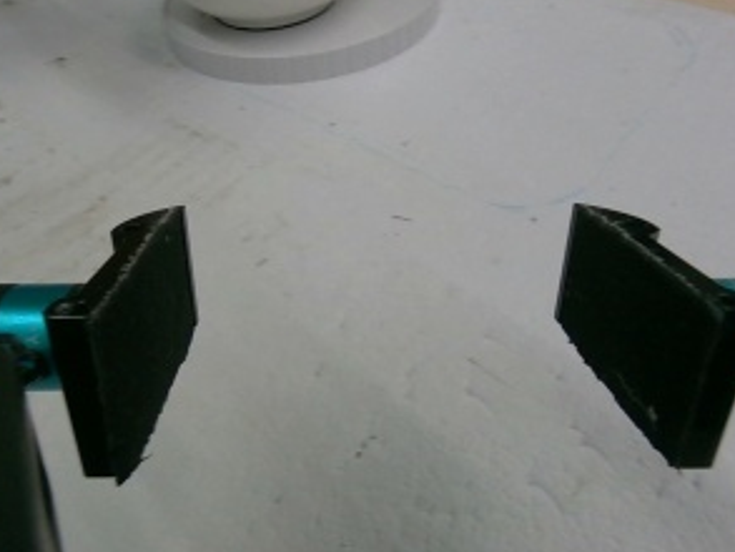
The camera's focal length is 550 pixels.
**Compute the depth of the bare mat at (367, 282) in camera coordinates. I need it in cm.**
~19.0cm

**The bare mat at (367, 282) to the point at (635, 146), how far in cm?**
~12.9cm

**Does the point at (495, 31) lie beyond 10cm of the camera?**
yes

